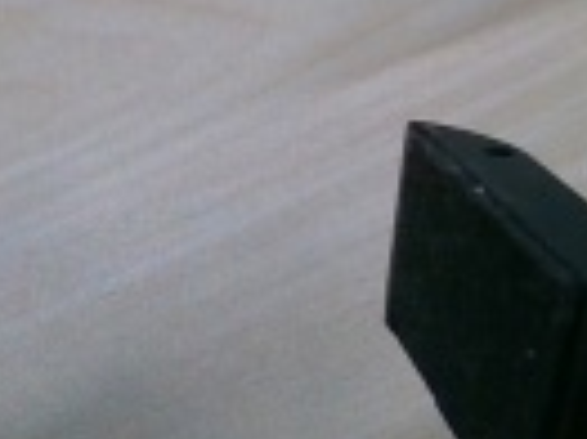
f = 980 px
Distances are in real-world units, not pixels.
Find the distance between the spot at (64, 163) and the spot at (208, 51). 3.4 centimeters
Give me the range from the camera to the spot at (64, 163). 14.8 centimeters
How much deeper does the spot at (208, 51) sit in the image than the spot at (145, 257)? 2.3 centimeters
please estimate depth for the spot at (405, 230) 11.1 centimeters
Please estimate how far the spot at (73, 136) lies from the spot at (145, 257). 2.4 centimeters
What distance separates the spot at (73, 136) from the camera? 15.0 centimeters
How far away does the spot at (51, 342) sit from the point where this was shot? 13.2 centimeters
Is the spot at (96, 42) nearer than 20 centimeters to the camera or not? Return a boolean. true
